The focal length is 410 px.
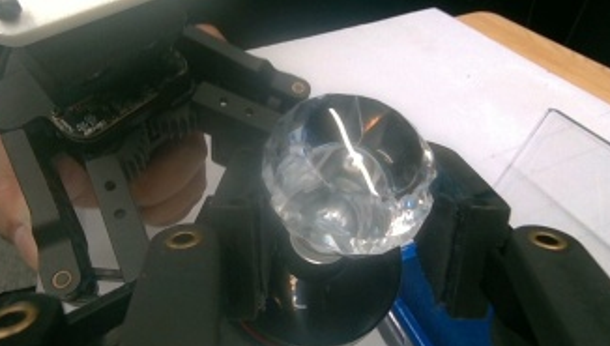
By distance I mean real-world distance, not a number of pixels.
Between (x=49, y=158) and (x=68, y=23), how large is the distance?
6.4 centimetres

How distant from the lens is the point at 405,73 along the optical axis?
0.433 m

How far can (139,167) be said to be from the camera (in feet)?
0.480

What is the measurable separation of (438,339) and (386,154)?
164mm

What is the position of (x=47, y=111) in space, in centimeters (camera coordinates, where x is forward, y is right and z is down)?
(13.1, -8.3, -2.0)

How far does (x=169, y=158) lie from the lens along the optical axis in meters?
0.167

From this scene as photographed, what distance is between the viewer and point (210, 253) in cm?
6.7

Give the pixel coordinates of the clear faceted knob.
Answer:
(348,173)

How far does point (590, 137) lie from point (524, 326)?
0.190 m

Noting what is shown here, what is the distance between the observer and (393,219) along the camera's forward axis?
0.076m

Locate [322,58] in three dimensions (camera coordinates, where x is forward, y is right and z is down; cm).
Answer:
(46.2, 2.0, -13.1)

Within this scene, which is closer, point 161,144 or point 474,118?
point 161,144

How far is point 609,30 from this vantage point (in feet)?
4.169

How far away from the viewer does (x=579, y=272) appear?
62 millimetres

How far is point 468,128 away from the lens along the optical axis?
36.2 cm

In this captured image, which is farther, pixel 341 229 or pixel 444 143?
pixel 444 143

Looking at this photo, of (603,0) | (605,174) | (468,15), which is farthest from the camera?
(603,0)

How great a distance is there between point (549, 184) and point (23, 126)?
0.252 metres
